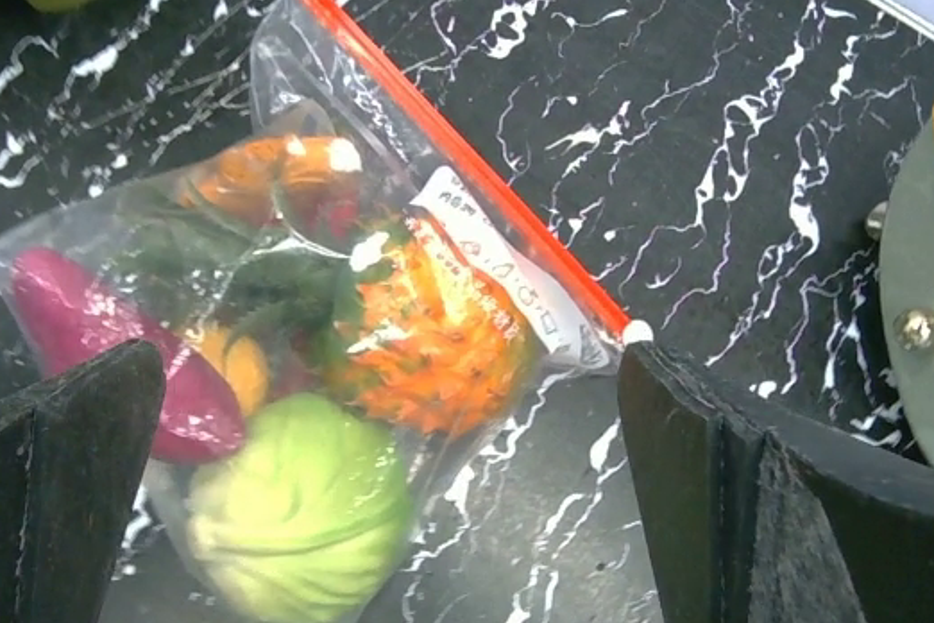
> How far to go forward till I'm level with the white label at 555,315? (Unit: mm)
About 127 mm, forward only.
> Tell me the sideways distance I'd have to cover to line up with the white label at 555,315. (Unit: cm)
Probably 6.7 cm to the right.
